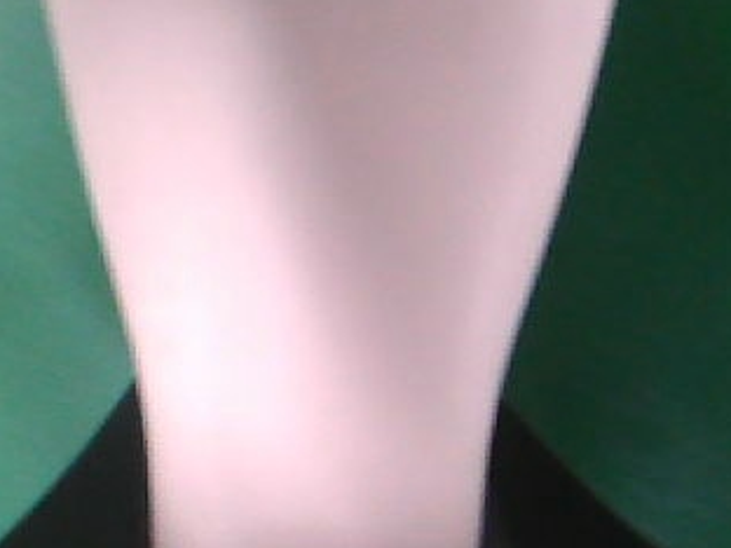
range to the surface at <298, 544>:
8.6 cm
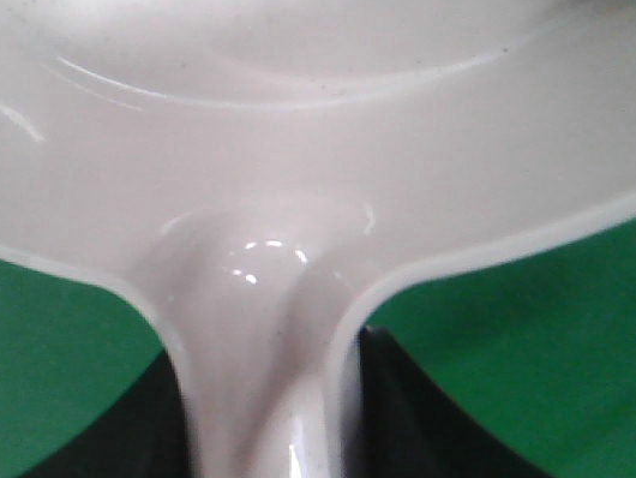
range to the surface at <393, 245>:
11.8 cm
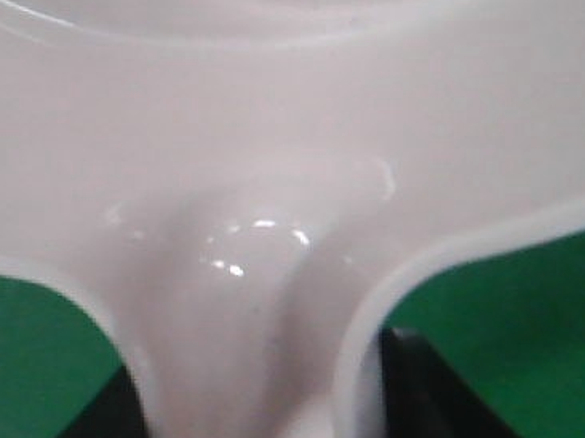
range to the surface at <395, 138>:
12.4 cm
